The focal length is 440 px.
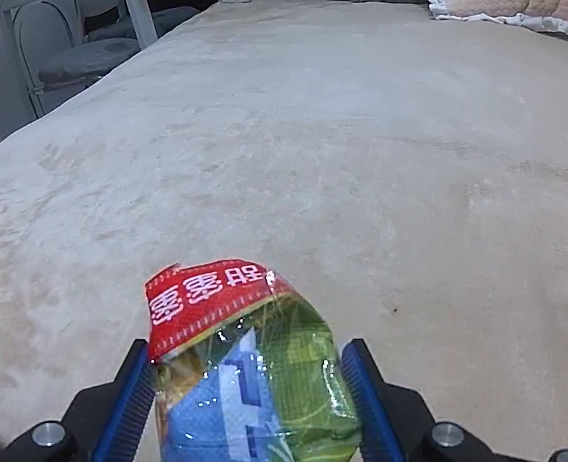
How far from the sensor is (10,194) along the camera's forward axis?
0.38 meters

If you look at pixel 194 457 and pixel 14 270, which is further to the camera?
pixel 14 270

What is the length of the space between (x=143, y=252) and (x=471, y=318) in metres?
0.21

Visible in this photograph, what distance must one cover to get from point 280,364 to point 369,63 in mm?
576

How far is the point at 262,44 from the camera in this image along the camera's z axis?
29.09 inches

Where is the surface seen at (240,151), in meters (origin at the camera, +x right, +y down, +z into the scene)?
(-0.039, -0.072, 0.390)

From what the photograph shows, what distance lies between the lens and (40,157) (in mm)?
439

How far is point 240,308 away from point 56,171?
38.6 cm

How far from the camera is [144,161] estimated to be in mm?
395

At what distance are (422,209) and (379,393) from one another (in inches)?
9.17

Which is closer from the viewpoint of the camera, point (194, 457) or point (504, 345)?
point (194, 457)

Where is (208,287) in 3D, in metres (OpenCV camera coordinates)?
(-0.020, 0.015, 0.113)

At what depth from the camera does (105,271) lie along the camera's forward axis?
0.28 metres

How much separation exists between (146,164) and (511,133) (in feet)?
1.16

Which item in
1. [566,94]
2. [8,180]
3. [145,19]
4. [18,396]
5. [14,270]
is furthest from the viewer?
[145,19]

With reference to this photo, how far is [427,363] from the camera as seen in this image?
21.0 cm

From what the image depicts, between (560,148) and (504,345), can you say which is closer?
(504,345)

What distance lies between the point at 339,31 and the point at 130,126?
517mm

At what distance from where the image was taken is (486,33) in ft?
2.46

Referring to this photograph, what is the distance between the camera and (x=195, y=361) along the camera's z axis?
98 mm

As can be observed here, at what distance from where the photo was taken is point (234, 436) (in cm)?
8.7

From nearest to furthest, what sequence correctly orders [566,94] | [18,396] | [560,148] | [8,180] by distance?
[18,396] < [560,148] < [8,180] < [566,94]

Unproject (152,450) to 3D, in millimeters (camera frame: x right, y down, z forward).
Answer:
(-62, 106, 185)
